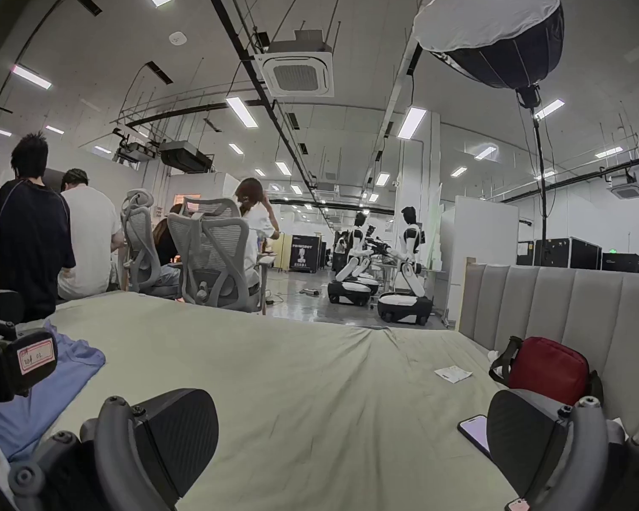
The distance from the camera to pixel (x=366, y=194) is 300.4 in.
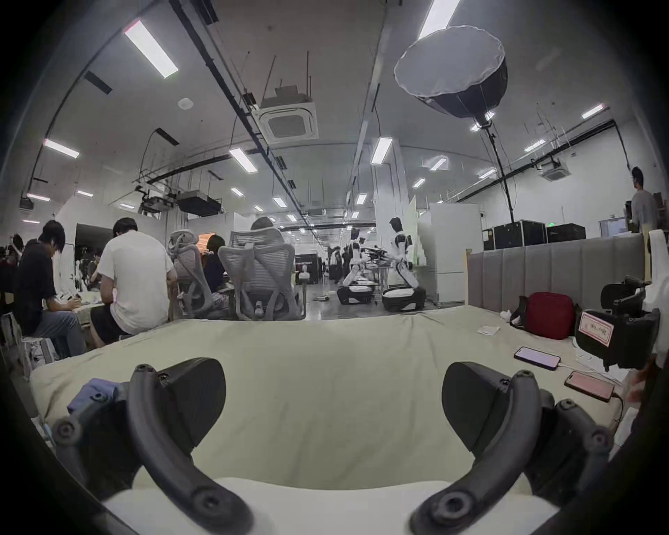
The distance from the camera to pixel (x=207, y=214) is 244.6 in.
